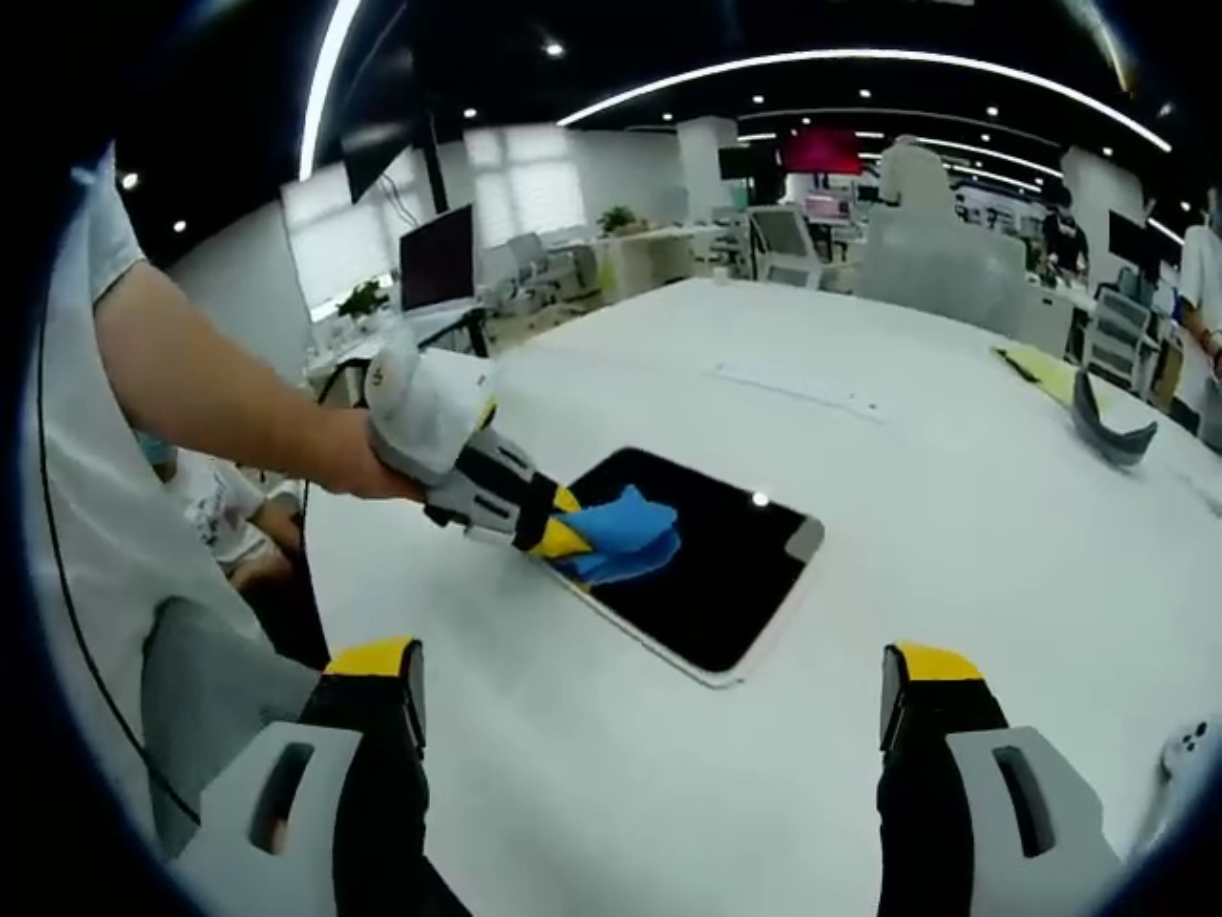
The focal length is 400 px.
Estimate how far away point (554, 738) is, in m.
0.20
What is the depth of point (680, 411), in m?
0.48
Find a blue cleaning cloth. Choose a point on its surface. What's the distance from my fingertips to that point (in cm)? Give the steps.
Where the fingertips would meet: pixel (668, 632), depth ≈ 12.8 cm
Blue cleaning cloth: pixel (631, 533), depth ≈ 29.2 cm
Forward = object depth - fingertip depth = 29.2 - 12.8 = 16.4 cm
Right of the fingertips ≈ -1.4 cm
Down from the fingertips ≈ -0.7 cm
Total distance = sqrt(forward^2 + right^2 + down^2) = sqrt(16.4^2 + (-1.4)^2 + (-0.7)^2) = 16.5 cm
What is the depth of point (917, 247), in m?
0.70
